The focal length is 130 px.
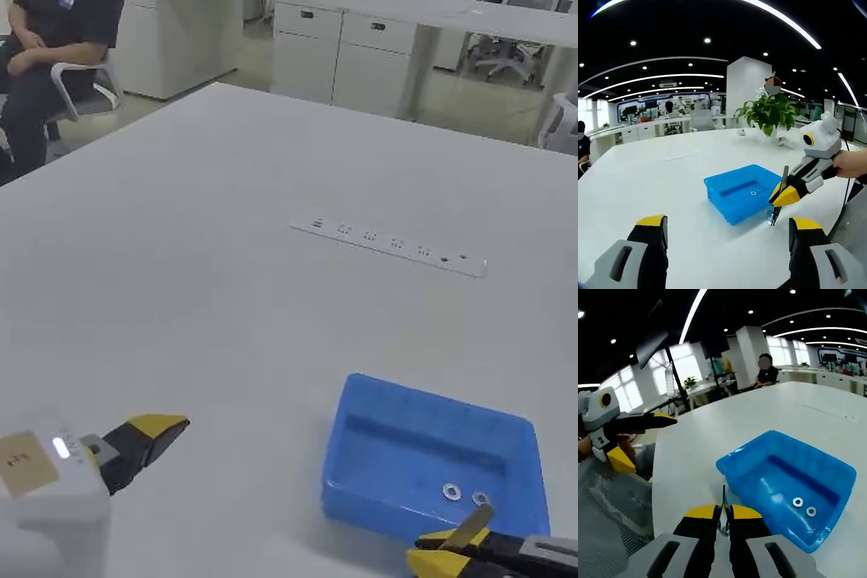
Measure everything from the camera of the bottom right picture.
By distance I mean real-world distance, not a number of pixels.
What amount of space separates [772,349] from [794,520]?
17.935ft

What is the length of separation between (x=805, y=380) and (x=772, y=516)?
3.28m

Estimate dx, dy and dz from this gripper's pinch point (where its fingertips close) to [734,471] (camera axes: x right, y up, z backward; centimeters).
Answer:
(1.5, 1.1, -7.4)

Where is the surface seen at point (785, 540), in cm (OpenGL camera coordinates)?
(3.3, -5.5, -4.2)

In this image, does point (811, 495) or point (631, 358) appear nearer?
point (811, 495)

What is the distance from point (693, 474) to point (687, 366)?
417.7cm

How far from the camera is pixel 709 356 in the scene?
1577 millimetres

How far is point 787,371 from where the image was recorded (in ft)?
7.71

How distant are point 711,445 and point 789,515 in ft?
0.82

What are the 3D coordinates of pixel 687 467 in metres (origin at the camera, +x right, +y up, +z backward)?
(-0.079, -0.077, -0.269)

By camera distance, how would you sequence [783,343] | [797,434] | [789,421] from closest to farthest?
[797,434] < [789,421] < [783,343]

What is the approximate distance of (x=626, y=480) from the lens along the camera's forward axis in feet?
0.63

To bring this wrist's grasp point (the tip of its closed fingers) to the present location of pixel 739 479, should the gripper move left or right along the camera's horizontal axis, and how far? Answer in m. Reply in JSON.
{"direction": "right", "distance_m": 0.024}

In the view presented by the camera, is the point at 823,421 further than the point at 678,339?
No

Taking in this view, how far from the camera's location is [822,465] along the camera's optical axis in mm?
132

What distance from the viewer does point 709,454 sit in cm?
29.4

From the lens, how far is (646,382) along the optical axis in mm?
3247

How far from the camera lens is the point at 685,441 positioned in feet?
1.28

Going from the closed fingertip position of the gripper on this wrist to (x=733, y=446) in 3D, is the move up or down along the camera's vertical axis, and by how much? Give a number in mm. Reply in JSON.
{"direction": "up", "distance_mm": 40}

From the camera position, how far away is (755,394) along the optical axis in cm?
72.8

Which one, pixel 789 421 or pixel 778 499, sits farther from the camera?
pixel 789 421

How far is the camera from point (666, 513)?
167mm

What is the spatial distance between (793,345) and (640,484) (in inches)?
264.23

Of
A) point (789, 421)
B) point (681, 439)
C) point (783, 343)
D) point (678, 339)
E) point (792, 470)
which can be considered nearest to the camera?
point (792, 470)

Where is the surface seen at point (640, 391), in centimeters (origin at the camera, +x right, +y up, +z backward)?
(-254.7, 138.5, -325.0)

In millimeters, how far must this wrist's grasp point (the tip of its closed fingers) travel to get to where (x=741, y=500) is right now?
56

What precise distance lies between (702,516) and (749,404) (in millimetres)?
541
